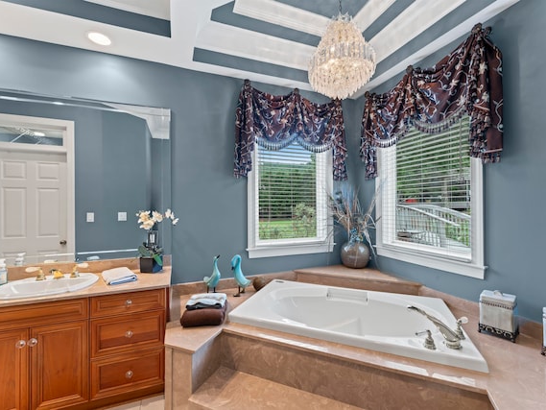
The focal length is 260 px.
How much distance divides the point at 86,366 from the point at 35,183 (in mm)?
1441

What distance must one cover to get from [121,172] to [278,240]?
5.57 feet

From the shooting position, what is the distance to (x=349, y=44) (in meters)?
1.64

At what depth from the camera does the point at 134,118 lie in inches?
92.3

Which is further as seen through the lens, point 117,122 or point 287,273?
point 287,273

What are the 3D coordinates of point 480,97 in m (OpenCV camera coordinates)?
(1.41, -0.73, 1.74)

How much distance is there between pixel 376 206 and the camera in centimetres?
284

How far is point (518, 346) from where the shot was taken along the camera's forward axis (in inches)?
60.3

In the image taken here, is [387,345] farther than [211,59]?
No

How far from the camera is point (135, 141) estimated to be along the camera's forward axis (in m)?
2.36

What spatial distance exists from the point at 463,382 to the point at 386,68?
2.56 metres

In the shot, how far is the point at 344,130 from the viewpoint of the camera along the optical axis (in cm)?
300

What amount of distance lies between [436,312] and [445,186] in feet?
3.37

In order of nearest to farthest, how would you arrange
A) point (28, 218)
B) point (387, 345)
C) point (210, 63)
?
point (387, 345) → point (28, 218) → point (210, 63)

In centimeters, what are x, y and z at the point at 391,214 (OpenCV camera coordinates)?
(128, 10, 274)

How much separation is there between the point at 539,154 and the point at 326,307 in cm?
184

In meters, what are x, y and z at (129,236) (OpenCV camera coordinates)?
(-1.31, 0.29, 2.33)

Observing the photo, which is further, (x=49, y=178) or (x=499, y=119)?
(x=49, y=178)

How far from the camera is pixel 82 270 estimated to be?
7.03ft

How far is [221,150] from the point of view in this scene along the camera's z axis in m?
2.62

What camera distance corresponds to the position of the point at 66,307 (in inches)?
66.9

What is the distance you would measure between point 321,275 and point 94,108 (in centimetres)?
265

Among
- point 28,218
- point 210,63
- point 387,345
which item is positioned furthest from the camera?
point 210,63
